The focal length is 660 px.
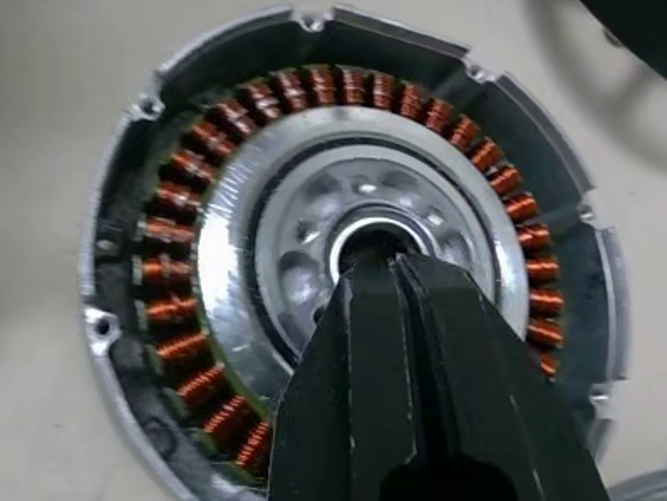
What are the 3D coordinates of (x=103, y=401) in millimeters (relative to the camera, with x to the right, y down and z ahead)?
(-37, 24, 107)

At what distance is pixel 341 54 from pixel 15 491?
97 millimetres

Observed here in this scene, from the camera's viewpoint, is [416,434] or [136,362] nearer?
[416,434]

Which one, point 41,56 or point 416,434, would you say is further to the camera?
point 41,56

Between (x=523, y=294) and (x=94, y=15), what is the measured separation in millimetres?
98

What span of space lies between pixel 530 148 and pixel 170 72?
0.076 meters

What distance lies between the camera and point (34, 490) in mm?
100

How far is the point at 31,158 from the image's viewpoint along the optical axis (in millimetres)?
113

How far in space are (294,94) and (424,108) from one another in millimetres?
28

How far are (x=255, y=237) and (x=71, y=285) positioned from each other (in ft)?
0.108

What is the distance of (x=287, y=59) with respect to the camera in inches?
4.99

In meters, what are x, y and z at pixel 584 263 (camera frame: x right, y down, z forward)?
(0.051, 0.003, 0.135)

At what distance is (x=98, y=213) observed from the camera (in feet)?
0.344

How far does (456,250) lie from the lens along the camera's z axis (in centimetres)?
11.8

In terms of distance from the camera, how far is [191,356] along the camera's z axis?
101 millimetres

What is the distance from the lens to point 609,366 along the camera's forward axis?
5.07 inches

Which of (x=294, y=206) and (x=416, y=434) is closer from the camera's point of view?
(x=416, y=434)

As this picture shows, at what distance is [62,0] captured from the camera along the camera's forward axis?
0.405 ft

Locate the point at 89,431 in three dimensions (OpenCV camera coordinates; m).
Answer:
(-0.038, 0.028, 0.105)

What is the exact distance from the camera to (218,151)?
108 millimetres
